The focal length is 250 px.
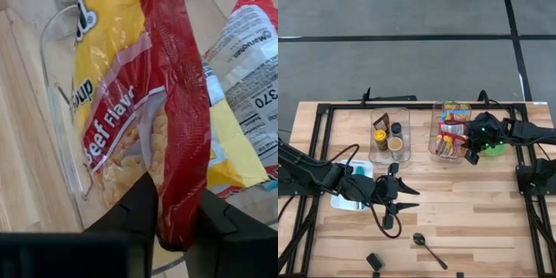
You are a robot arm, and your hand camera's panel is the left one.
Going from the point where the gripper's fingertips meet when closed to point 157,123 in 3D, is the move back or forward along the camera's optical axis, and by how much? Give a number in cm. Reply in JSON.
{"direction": "back", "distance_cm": 2.4}

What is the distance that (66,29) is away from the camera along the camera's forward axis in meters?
0.297

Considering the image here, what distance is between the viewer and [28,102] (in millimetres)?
272

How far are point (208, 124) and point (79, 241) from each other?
0.167 ft

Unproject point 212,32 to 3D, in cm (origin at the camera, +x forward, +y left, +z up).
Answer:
(27.8, -8.2, 11.9)

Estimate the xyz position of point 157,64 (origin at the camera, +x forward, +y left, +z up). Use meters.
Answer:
(0.083, -0.006, 0.025)

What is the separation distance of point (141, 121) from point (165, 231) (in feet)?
0.127

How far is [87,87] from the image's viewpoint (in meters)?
0.106

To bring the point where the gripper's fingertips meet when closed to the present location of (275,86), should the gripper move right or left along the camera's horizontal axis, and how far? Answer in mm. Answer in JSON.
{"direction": "right", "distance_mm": 62}

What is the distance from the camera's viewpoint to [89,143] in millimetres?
113

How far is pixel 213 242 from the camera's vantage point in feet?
0.203

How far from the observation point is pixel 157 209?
77mm

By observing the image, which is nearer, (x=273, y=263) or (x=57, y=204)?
(x=273, y=263)

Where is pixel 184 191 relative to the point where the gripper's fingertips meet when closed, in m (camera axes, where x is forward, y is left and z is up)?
(-0.036, -0.001, 0.004)

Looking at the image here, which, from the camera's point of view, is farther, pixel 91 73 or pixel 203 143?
pixel 91 73

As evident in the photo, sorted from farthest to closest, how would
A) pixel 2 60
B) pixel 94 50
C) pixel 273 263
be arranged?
pixel 2 60
pixel 94 50
pixel 273 263

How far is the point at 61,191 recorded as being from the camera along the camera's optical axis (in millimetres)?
239

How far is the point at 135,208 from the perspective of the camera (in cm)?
7.0

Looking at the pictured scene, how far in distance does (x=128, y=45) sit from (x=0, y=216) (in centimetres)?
22.1

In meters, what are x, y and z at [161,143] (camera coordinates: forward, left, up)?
(0.082, -0.008, -0.002)

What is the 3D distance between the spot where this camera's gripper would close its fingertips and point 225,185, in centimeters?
2.6

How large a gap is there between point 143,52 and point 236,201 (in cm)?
18.0

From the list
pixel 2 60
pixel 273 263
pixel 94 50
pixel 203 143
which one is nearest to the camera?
pixel 273 263

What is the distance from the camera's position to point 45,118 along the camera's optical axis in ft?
0.869

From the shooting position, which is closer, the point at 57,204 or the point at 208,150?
the point at 208,150

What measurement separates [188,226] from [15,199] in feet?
0.709

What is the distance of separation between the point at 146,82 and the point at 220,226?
52 mm
